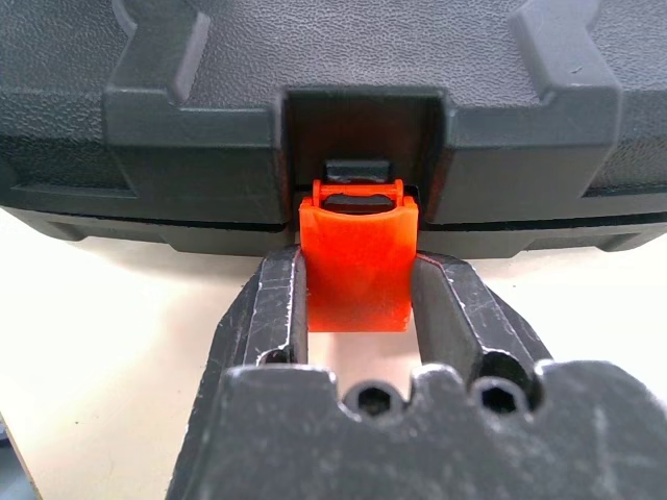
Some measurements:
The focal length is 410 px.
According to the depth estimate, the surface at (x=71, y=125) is 0.087 m from the camera.
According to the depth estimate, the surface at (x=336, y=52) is 0.089 m from the camera.
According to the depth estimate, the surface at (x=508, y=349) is 0.063 m from the camera.
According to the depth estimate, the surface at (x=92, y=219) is 0.112 m from the camera.
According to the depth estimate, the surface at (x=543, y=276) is 0.130 m from the camera.
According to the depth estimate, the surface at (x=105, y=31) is 0.095 m from the camera.
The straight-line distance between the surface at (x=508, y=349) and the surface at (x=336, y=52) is 0.068 m.
